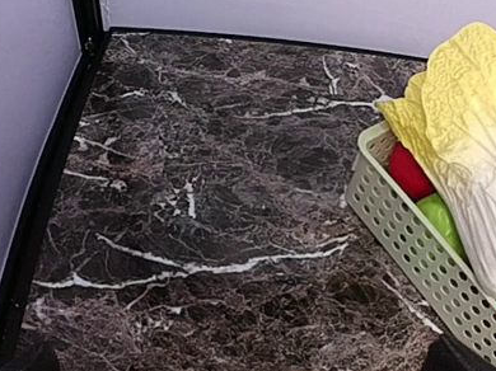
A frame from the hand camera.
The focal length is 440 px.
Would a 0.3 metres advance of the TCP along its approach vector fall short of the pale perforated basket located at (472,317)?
no
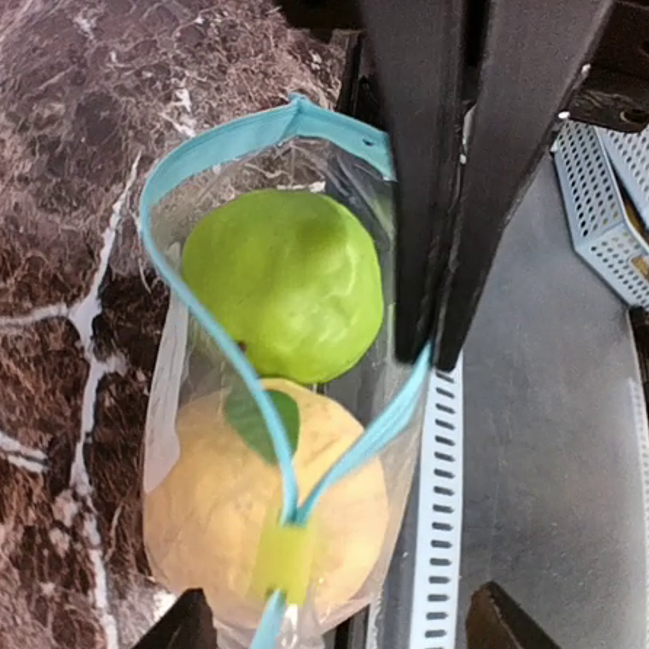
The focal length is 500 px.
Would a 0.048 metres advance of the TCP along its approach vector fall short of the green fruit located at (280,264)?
yes
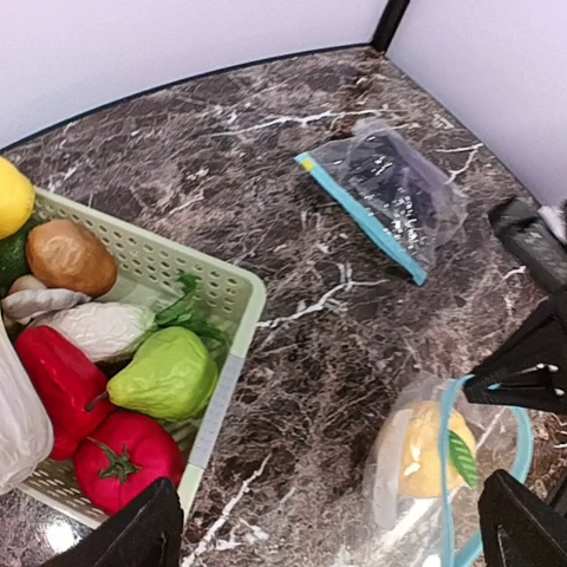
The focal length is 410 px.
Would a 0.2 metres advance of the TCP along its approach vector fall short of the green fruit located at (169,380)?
no
